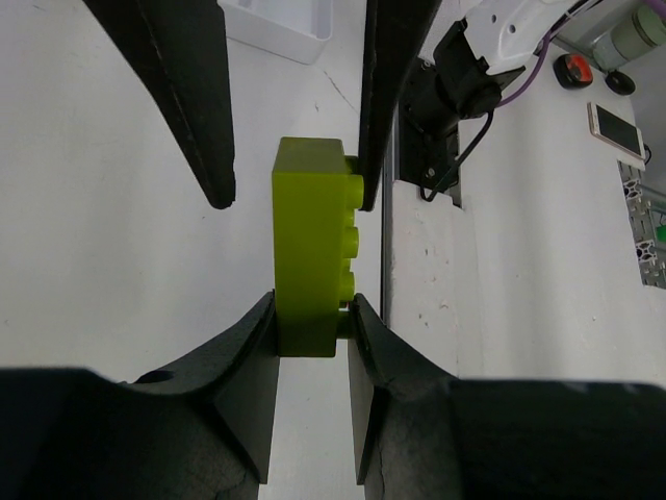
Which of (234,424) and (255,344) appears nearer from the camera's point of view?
(234,424)

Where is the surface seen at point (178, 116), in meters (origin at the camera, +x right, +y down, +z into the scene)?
(-0.039, -0.035, 0.104)

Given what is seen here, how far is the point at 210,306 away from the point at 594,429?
1.166 ft

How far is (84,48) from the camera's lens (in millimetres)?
375

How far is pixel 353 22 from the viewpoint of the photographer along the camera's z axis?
1.791 ft

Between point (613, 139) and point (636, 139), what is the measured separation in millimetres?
83

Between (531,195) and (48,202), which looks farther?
(531,195)

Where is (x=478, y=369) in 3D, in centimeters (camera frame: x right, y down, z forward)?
(17.4, 13.8, 48.1)

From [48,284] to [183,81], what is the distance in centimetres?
28.9

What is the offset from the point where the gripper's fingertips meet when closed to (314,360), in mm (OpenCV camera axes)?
(-10, 86, 241)

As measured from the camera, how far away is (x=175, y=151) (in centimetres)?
38.6

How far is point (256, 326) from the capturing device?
107 millimetres

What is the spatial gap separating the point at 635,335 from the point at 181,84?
76.2 cm

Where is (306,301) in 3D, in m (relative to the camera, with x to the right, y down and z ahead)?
(-0.007, 0.015, 0.121)

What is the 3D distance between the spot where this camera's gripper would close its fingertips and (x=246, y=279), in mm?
245

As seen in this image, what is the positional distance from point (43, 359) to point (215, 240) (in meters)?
0.162

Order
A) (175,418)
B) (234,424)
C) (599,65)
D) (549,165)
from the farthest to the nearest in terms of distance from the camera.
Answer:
(599,65)
(549,165)
(234,424)
(175,418)

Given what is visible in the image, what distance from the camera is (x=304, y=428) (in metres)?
0.368

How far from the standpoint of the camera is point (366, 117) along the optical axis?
0.103 metres

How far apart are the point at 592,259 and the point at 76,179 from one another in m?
0.701

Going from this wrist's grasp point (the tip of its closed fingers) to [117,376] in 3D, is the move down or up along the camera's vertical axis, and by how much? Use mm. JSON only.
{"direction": "down", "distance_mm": 79}

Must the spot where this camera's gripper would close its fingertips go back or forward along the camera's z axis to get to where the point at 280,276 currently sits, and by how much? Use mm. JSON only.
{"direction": "back", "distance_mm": 33}

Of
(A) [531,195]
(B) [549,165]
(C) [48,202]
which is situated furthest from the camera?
(B) [549,165]

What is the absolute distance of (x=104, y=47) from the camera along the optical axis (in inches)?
15.09

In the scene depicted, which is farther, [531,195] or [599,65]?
[599,65]

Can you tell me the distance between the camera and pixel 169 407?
0.151ft

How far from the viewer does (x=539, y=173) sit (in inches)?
25.22
